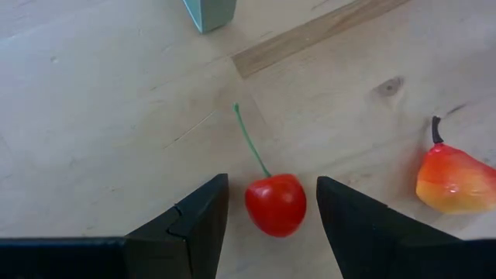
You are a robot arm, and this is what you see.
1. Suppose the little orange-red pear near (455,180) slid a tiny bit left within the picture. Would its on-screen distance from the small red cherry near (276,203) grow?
no
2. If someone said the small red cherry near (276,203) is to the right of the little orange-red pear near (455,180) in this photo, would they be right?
no
